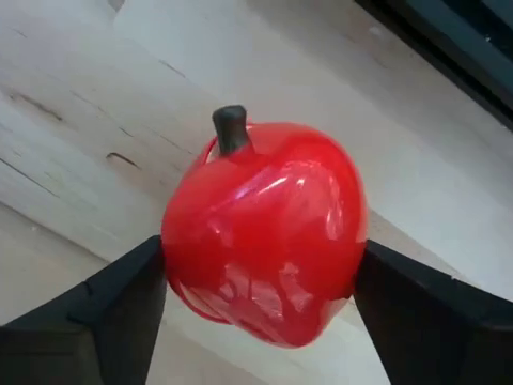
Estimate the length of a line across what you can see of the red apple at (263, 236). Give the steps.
Physical size ≈ 5.6 cm
Opposite edges: (230, 324), (307, 126)
Size in pixels = √((307 - 230)² + (324 - 126)²) = 212 px
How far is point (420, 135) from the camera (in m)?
0.128
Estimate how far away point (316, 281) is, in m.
0.085
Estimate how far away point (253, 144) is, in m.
0.089
